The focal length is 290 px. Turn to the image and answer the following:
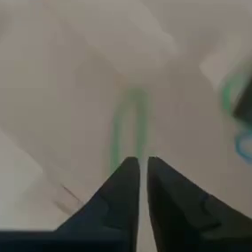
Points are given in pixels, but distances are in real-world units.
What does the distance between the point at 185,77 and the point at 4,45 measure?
13.3cm

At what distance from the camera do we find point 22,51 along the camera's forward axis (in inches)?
7.97

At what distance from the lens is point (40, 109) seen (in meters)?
0.217

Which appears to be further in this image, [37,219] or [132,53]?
[37,219]

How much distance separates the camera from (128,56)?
0.207 m

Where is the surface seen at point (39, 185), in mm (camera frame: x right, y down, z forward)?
(-72, 49, 237)

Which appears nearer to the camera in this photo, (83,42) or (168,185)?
(168,185)

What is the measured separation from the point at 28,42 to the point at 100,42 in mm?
51

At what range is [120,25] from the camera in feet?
0.655

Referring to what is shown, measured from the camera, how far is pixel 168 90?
21.6cm

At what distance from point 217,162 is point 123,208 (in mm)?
187

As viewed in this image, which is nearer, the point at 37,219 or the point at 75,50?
the point at 75,50

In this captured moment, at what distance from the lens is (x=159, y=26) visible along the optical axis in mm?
201

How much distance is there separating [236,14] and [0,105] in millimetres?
183

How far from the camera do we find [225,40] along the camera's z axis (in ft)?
0.675

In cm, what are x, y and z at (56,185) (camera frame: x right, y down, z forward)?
(-5.8, 5.0, 23.8)

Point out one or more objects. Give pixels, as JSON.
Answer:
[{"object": "green rubber band", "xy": [128, 124]}]

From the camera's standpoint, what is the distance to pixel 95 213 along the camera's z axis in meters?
0.062
